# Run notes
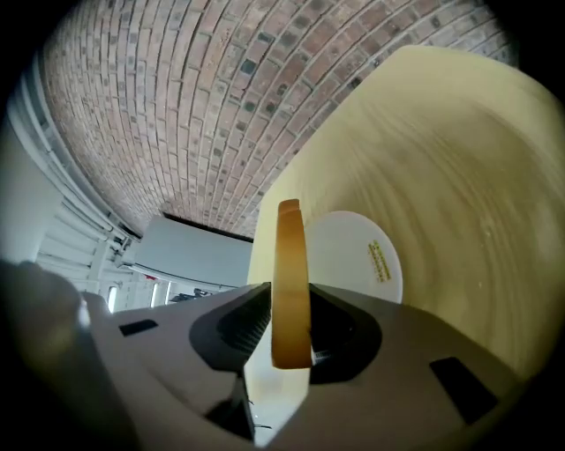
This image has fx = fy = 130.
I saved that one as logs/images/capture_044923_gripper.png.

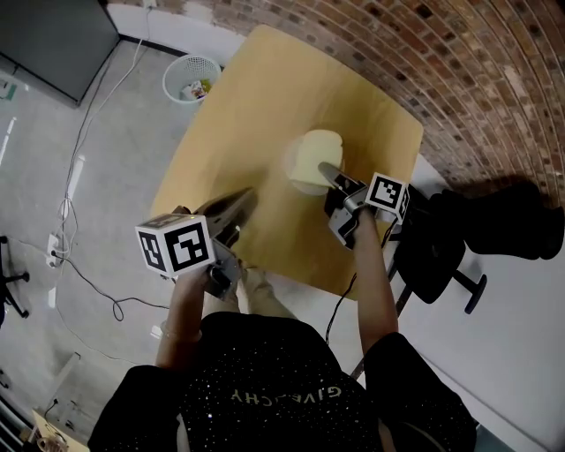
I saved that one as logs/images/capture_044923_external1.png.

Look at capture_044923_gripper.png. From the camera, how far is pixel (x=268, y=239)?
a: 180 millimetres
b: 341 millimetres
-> b
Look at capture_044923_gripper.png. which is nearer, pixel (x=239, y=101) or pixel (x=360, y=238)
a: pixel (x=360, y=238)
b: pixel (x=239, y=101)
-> a
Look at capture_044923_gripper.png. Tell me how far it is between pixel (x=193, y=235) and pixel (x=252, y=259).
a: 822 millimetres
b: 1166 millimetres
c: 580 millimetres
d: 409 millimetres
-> b
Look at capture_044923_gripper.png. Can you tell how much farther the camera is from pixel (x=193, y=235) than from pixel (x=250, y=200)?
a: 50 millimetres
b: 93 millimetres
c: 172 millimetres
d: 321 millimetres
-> d
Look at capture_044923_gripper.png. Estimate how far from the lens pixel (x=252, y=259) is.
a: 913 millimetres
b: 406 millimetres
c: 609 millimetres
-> b
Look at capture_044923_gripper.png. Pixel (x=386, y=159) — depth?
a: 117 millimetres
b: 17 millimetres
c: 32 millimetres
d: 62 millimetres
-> a
